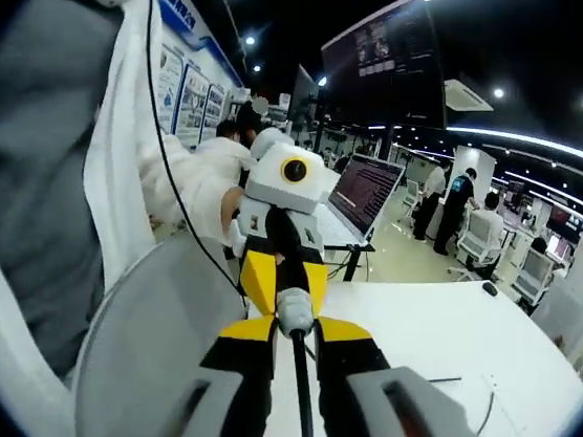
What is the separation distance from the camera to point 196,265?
0.347 meters

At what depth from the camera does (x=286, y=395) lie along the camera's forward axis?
0.294 meters

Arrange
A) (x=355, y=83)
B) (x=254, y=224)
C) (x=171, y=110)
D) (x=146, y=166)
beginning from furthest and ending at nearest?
(x=171, y=110) → (x=355, y=83) → (x=146, y=166) → (x=254, y=224)

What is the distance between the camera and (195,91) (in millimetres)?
2663

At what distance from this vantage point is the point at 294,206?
9.34 inches

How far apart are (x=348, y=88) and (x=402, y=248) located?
2961 millimetres

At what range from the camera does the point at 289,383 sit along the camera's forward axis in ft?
1.054

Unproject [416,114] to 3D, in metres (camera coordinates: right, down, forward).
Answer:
(0.300, -0.252, 0.428)

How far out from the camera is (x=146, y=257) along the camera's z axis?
240 millimetres

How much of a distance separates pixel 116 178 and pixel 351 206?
2.183 feet

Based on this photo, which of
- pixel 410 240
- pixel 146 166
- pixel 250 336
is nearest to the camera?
pixel 250 336

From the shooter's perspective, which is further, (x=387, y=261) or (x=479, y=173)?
(x=479, y=173)

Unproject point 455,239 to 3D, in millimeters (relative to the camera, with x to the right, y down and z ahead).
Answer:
(2812, 356, 3023)

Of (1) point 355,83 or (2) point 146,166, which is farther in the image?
(1) point 355,83

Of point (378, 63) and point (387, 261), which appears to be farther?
point (387, 261)

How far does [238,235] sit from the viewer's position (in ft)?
0.582

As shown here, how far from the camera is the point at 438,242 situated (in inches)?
123.13

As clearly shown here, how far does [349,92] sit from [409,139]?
5.583 meters

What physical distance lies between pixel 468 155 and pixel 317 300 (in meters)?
6.644

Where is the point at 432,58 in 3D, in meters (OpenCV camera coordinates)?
(0.300, -0.349, 0.307)

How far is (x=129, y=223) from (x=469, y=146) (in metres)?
6.881

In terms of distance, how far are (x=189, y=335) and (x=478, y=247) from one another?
2.888 meters

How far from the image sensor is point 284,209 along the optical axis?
9.36 inches
